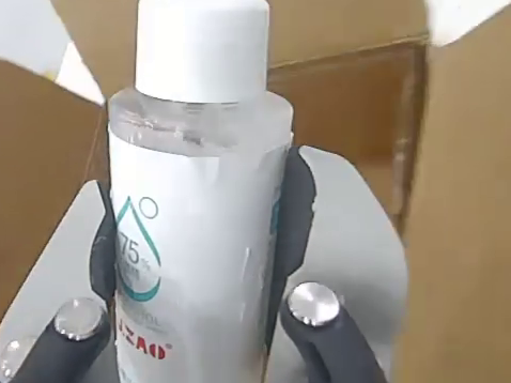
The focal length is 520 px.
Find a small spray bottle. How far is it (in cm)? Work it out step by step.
Position in the image: (200, 141)
Edge pixels: (109, 146), (289, 146)
Apparent size = 289 - 109 = 180 px
True size: about 3.8 cm
Distance from the camera = focal length * true size / apparent size = 520 * 3.8 / 180 = 11.0 cm
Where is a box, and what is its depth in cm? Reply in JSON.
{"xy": [499, 144], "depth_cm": 19.2}
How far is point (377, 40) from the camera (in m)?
0.28
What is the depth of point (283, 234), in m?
0.11
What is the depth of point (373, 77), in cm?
30.5
